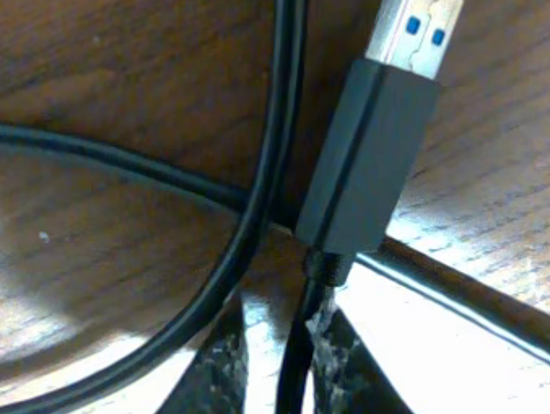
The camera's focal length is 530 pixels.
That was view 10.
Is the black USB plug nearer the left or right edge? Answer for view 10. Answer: right
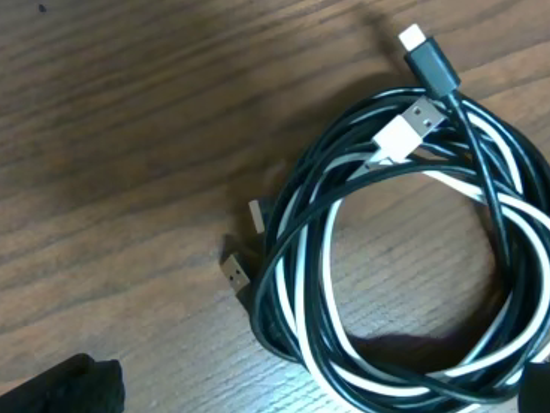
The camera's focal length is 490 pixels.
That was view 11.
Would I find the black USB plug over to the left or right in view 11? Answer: right
